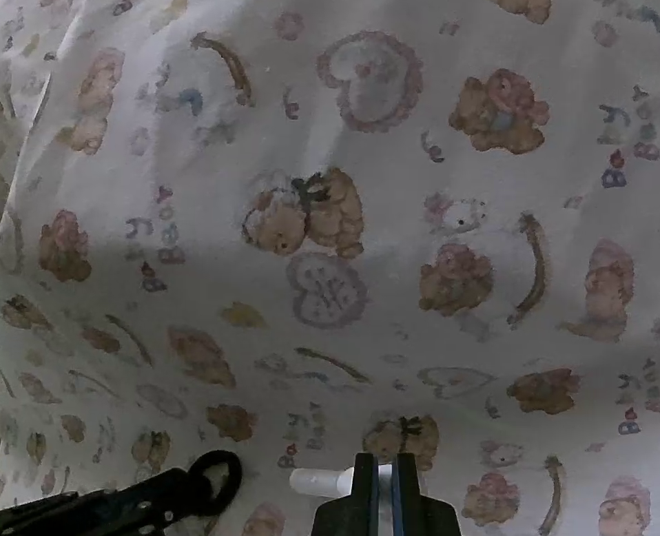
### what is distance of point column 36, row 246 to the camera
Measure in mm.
149

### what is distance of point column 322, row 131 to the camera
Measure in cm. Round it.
13

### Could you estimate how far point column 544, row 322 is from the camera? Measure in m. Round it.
0.14

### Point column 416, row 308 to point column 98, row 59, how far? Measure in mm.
167

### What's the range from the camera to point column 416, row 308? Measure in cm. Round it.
14

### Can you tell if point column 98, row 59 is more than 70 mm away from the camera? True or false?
true

